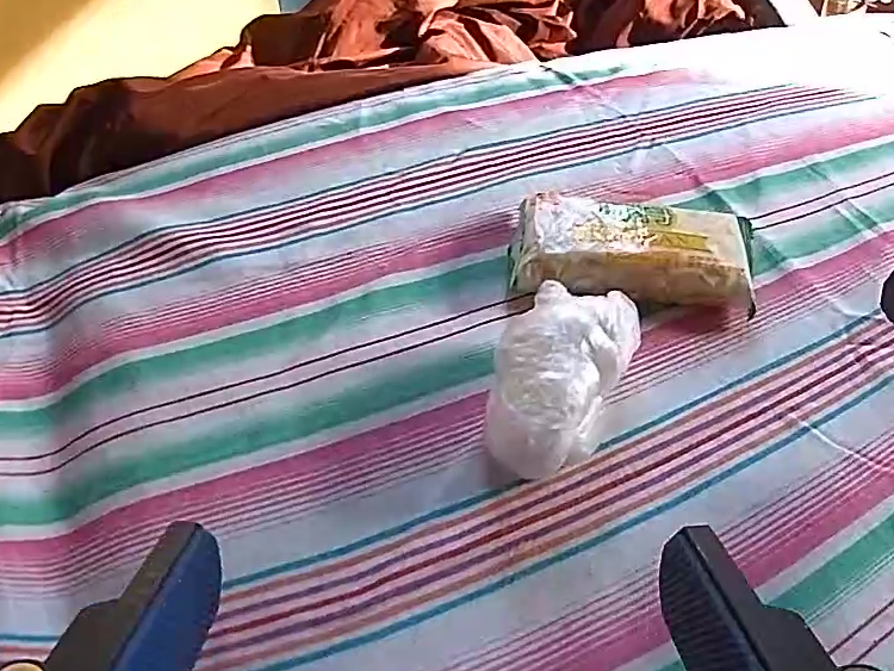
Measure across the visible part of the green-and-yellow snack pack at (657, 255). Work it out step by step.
Actual size: about 10.1 cm
Edges: (512, 242), (751, 264)
Size in pixels = sqrt((751 - 512)^2 + (264 - 242)^2) = 240 px
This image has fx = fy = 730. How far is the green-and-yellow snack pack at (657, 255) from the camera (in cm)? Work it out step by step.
Depth = focal length * actual size / size in pixels = 730 * 10.1 / 240 = 30.7 cm
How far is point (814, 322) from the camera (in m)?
0.285
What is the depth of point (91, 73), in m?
0.768
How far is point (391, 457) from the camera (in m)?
0.243
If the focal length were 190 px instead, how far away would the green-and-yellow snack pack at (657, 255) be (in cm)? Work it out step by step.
Depth = focal length * actual size / size in pixels = 190 * 10.1 / 240 = 8.0 cm
